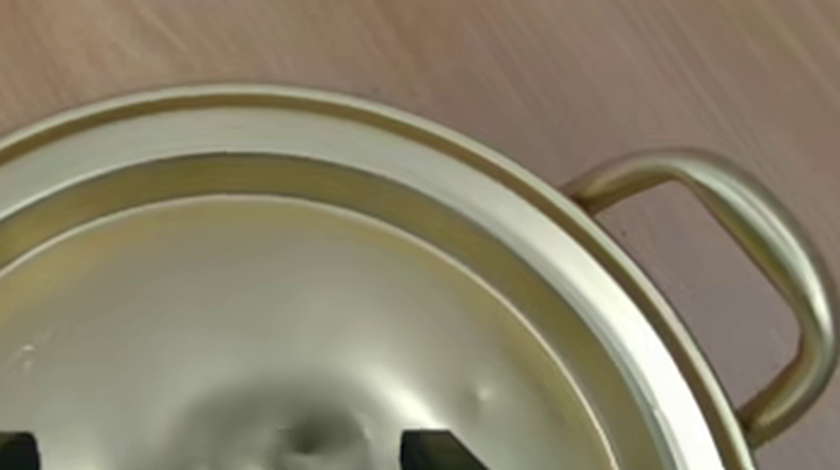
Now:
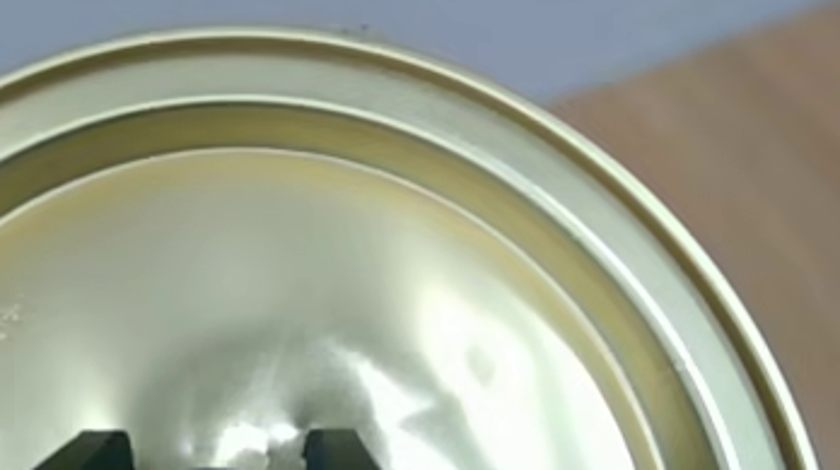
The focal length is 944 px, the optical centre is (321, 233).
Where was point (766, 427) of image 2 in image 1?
moved
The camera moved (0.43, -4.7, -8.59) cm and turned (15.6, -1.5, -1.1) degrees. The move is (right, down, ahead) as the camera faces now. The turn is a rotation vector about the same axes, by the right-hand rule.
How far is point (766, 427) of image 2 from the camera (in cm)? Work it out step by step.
Same point in image 1: it moved, so can't triangulate
Estimated depth ≈ 14.4 cm
